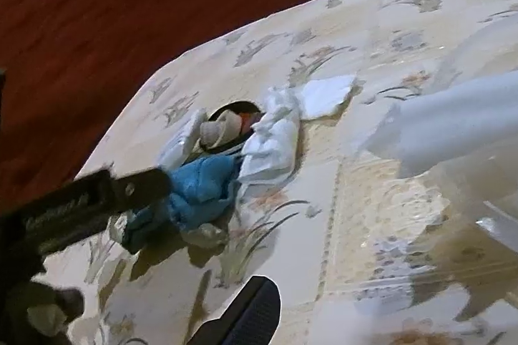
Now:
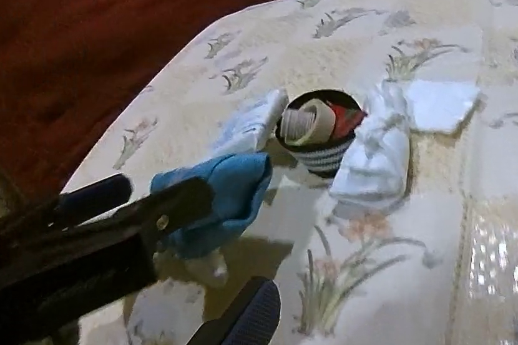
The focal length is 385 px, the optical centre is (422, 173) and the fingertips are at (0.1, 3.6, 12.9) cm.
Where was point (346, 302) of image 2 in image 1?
[251, 256]
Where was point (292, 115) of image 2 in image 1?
[208, 126]
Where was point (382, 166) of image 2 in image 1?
[272, 148]
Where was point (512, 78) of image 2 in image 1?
[388, 62]
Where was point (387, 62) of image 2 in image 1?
[290, 73]
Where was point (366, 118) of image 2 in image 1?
[263, 116]
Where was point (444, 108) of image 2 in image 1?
[327, 97]
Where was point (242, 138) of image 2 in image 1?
[172, 151]
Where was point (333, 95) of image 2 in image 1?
[241, 106]
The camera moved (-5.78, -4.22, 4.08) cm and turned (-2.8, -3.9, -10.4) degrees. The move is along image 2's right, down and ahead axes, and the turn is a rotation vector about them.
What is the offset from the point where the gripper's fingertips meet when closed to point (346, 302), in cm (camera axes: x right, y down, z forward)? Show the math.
Same point in image 1: (251, 256)
Lens distortion: significant, but it mostly cancels in the depth
With the camera's turn undone = (251, 256) rotated by (2.8, 3.9, 10.4) degrees = (273, 206)
Parallax in y = 206 − 302 = -96 px
Pixels from centre = 206 − 173 = 33 px
Depth = (focal length × move down − pixels from centre × move ahead) ÷ parallax = (385 × (-4.22) − 33 × 4.08) ÷ (-96) = (-1624.7 − 134.64) ÷ (-96) = -1759.34 ÷ (-96) = 18.3 cm
Right of the camera ≈ -3.8 cm
Down from the camera ≈ 6.5 cm
Offset = (right, down, depth) − fingertips = (-3.8, 6.5, 18.3) − (0.1, 3.6, 12.9) = (-3.9, 2.9, 5.4) cm
Is that point where the fingertips would close? no
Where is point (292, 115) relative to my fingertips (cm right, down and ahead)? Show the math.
Same point in image 1: (208, 126)
Lens distortion: too large to triangulate
Estimated depth ≈ 24.2 cm
Right of the camera ≈ -8.6 cm
Down from the camera ≈ -3.8 cm
Offset = (right, down, depth) − fingertips = (-8.6, -3.8, 24.2) − (0.1, 3.6, 12.9) = (-8.7, -7.4, 11.3) cm
Is that point where the fingertips would close? no
